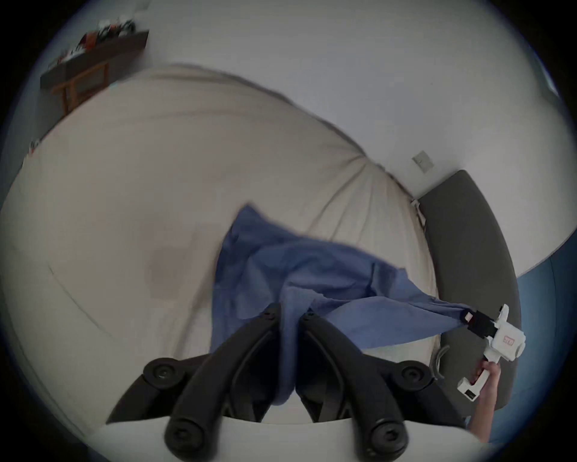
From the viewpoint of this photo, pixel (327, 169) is 23 in away.
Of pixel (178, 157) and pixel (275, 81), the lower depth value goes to pixel (178, 157).
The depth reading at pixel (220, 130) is 16 in.
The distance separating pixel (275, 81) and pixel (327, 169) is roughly 25 in.
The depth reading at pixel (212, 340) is 8 in.
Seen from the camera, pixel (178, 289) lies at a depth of 9 in.
